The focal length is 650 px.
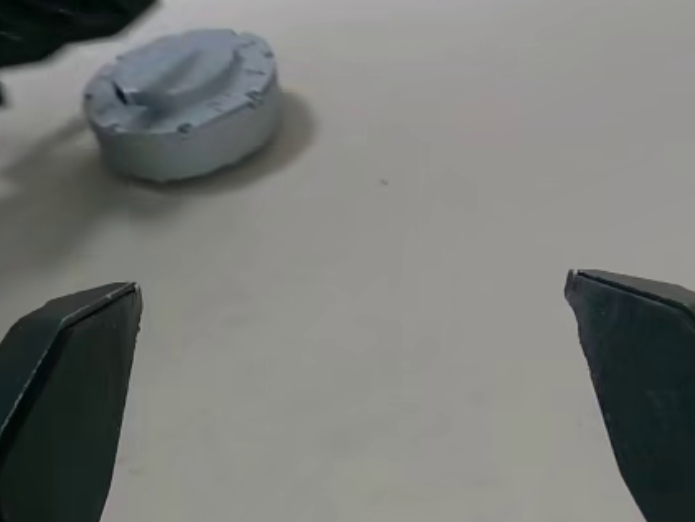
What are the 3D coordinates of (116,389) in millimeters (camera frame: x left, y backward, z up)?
(32, -88, -18)

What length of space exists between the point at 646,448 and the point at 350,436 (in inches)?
5.06

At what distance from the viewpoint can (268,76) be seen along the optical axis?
316mm

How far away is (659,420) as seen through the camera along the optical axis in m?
0.085

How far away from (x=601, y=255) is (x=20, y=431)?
22.9 cm

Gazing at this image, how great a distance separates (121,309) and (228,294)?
16.5 cm

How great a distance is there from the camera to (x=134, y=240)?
288mm

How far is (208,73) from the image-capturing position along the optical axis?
1.013ft

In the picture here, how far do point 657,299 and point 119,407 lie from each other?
72 mm

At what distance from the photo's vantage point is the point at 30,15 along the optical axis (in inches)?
11.12

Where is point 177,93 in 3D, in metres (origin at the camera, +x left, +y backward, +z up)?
(0.081, -0.300, 0.080)

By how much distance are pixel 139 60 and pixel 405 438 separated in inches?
9.23

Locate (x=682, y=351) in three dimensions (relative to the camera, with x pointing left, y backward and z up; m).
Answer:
(-0.039, -0.080, -0.010)

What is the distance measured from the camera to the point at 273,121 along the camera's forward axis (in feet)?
1.070

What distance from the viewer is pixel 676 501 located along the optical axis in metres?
0.082

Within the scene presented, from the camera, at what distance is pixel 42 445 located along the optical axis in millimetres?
65

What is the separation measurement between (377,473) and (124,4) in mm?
257

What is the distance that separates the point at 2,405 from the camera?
0.062 m
